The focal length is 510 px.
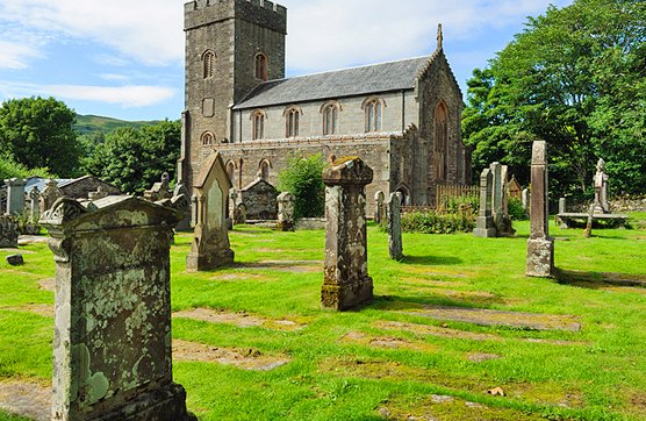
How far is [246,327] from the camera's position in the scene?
6219 mm

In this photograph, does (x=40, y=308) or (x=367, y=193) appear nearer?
(x=40, y=308)

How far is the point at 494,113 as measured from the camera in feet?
136

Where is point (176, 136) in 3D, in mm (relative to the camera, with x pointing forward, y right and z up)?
(49686, -14590, 7322)

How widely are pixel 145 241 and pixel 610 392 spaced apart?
12.6 feet

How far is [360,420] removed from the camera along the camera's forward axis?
370 centimetres

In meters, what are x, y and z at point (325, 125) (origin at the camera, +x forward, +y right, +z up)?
(36.76, 0.17, 6.15)

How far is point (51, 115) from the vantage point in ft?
169

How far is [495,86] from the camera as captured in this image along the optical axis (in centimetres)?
4255

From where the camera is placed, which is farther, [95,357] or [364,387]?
[364,387]

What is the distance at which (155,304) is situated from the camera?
3476 mm

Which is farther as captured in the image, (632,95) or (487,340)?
(632,95)

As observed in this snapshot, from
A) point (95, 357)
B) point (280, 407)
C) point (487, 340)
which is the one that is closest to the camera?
point (95, 357)

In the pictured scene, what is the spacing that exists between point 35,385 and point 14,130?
179ft

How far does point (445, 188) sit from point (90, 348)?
21313 millimetres

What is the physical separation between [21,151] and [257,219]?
37.0m

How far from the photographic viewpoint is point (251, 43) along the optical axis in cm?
4261

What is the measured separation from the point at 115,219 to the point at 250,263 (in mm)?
8448

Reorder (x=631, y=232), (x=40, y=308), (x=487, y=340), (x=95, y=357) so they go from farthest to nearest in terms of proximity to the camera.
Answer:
(x=631, y=232), (x=40, y=308), (x=487, y=340), (x=95, y=357)

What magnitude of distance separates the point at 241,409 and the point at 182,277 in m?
6.32

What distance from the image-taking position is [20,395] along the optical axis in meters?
4.16

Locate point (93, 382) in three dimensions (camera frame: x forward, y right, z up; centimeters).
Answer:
(302, -138, -103)

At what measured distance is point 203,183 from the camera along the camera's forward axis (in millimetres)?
10617
